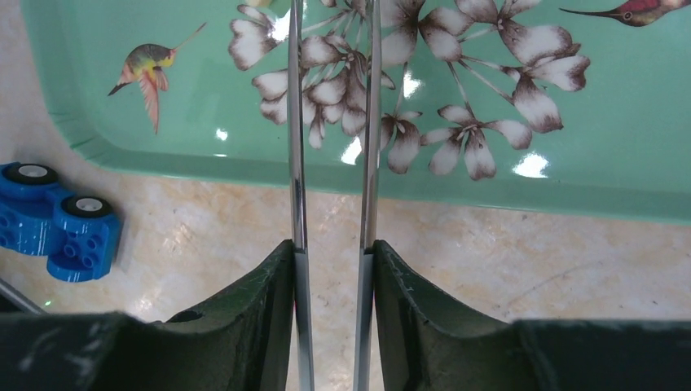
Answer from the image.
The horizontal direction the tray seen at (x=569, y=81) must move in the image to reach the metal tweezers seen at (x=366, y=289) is left.
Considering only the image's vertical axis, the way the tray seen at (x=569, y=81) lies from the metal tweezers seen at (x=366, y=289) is up.
